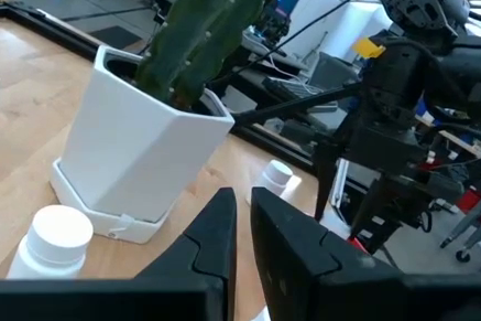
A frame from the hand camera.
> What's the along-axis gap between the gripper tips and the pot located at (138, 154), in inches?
About 6.5 in, forward only.
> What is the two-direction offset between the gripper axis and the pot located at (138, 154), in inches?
Go 2.6 in left and 2.2 in down.
